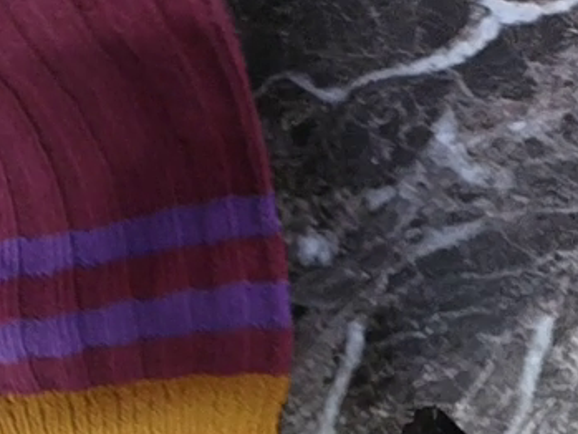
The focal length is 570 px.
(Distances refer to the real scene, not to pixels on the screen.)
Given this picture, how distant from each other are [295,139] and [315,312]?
0.039m

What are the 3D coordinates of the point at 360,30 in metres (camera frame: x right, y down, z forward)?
(0.018, -0.045, 0.132)

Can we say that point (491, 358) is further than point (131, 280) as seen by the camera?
Yes

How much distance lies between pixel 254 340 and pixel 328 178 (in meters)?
0.041

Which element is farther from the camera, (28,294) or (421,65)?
(421,65)

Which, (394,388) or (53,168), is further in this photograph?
(394,388)

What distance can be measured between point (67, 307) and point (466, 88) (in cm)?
10.7

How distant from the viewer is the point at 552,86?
0.462ft

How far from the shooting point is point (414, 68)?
5.28 inches

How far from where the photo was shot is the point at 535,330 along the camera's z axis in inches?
5.44

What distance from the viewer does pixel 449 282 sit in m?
0.134

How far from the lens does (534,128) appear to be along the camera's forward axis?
0.139m

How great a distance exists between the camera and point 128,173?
0.367 ft

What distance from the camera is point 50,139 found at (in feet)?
0.346

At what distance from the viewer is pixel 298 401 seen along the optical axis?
128mm

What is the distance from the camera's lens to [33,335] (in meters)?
0.109

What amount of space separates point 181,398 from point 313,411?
0.109 ft

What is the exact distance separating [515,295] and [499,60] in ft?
0.195

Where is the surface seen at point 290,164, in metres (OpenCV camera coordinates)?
(0.000, -0.012, 0.128)

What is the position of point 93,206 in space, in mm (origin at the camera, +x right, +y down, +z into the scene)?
(-40, -2, 111)

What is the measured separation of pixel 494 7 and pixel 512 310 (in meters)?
0.078
